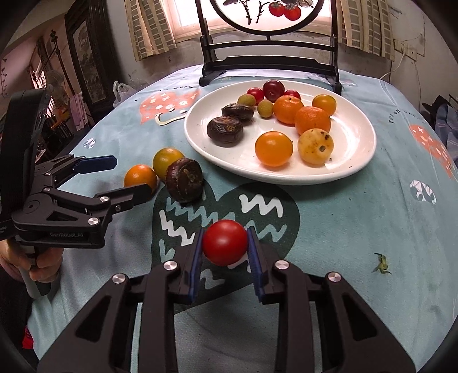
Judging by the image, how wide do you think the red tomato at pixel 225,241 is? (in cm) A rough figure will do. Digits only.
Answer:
3
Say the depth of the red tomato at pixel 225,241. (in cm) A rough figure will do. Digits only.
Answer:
10
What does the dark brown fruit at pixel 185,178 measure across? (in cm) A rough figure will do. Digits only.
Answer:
4
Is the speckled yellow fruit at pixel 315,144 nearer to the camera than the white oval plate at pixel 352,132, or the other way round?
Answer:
speckled yellow fruit
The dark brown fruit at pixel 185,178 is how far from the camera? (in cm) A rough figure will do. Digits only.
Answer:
16
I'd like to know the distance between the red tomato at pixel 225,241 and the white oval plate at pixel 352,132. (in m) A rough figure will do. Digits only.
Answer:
0.22
